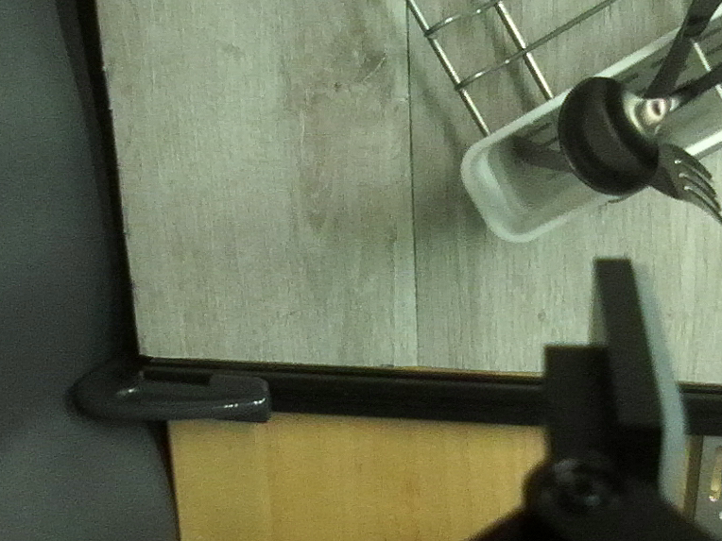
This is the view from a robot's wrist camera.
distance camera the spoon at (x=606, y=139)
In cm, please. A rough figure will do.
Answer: 34 centimetres
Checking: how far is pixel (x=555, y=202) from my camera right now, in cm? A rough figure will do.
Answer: 41 centimetres
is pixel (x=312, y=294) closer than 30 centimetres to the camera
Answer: No
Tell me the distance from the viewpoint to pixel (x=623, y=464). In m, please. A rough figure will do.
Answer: 0.11 metres
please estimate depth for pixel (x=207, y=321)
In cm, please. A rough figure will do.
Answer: 57 centimetres
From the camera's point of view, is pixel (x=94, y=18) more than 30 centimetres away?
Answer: Yes
